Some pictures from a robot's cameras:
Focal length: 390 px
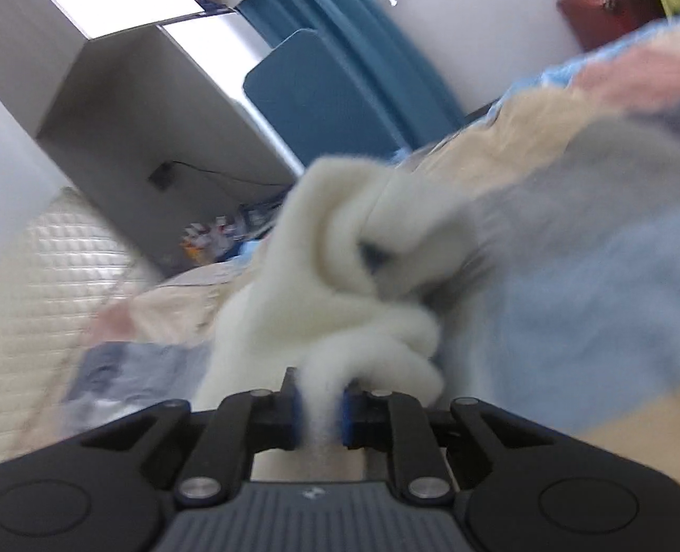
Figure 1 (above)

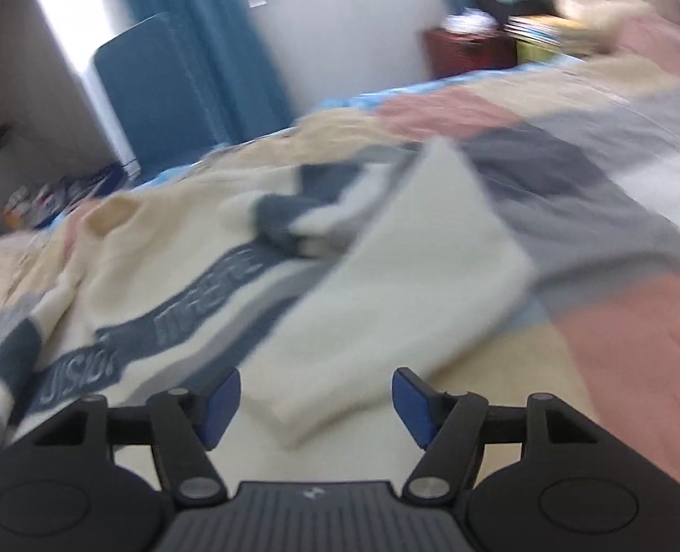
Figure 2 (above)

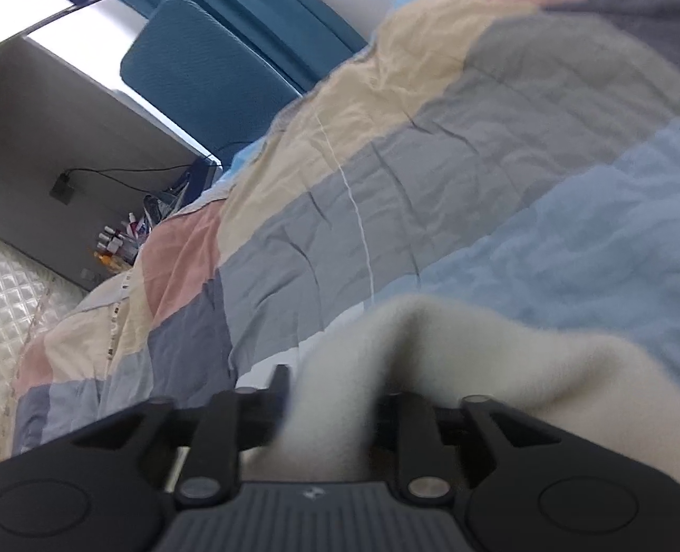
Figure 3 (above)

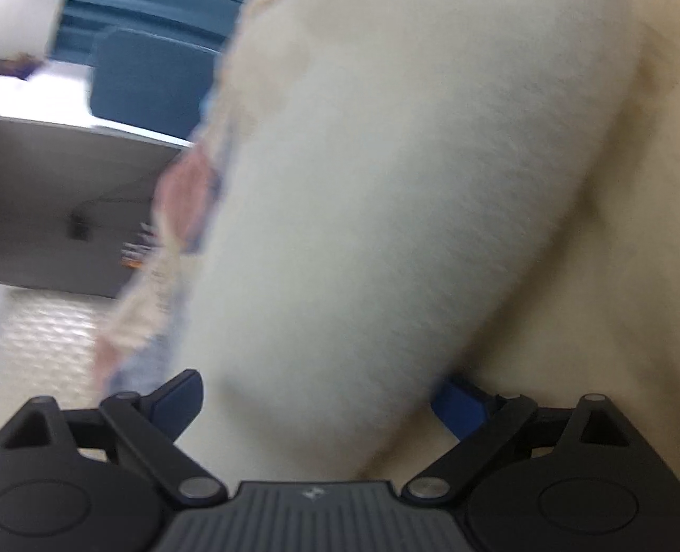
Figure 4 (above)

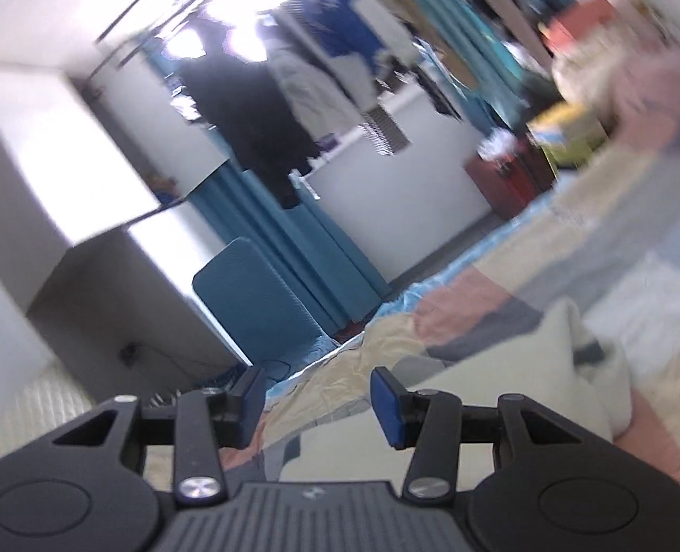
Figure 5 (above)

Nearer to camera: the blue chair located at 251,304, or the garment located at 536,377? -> The garment.
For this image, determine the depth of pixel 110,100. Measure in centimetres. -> 206.0 cm.
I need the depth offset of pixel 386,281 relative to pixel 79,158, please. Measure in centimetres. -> 109.8 cm.
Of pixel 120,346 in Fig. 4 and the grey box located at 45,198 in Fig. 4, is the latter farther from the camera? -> Yes.
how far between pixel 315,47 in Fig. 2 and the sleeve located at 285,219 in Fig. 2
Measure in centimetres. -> 196.8 cm.
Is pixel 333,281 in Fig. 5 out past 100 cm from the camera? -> Yes.
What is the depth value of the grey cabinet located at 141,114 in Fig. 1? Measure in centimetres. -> 132.3 cm.
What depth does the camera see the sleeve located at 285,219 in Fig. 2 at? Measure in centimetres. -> 37.9 cm.
